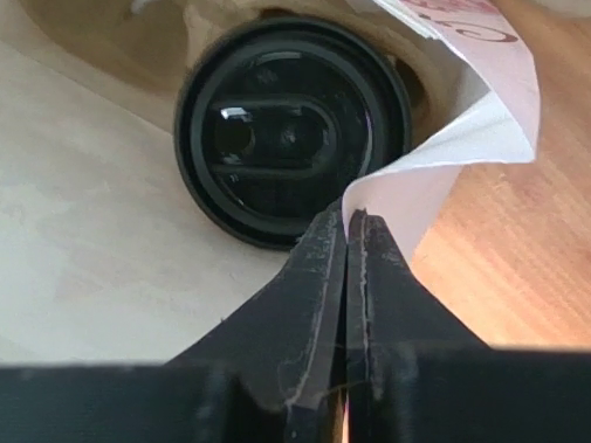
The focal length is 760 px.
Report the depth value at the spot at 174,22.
Its depth is about 35.2 centimeters.
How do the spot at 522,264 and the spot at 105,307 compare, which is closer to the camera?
The spot at 105,307.
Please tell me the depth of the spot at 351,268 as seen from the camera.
Roughly 11.1 centimeters from the viewpoint.
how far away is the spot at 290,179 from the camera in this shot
About 26.4 centimeters from the camera.
